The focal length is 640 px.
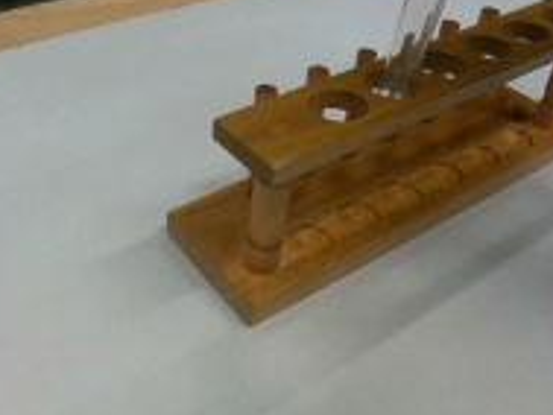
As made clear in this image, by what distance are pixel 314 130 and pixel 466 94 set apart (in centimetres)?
7.6

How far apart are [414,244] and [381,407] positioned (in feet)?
0.312

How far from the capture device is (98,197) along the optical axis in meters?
0.318

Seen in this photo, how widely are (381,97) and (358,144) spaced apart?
0.97 inches

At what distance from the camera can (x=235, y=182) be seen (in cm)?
31.3

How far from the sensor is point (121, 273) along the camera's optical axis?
0.281m

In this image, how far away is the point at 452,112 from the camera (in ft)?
1.245

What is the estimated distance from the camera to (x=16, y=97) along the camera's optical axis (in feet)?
1.228

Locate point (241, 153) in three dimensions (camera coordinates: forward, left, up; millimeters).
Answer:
(224, 13, 19)

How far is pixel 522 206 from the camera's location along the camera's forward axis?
0.347 meters

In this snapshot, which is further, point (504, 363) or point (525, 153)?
point (525, 153)

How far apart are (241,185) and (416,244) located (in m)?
0.090

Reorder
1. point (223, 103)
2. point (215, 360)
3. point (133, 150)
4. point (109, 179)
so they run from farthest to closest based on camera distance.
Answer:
point (223, 103), point (133, 150), point (109, 179), point (215, 360)

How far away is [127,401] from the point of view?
0.235 m

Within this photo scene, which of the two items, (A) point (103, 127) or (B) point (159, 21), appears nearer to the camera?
(A) point (103, 127)

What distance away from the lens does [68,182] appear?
32.3 cm

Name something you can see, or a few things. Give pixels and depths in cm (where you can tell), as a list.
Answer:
- tube (425, 10): 23.9 cm
- wooden rack (414, 141)

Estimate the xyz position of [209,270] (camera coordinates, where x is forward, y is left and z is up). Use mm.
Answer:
(278, 30, -28)
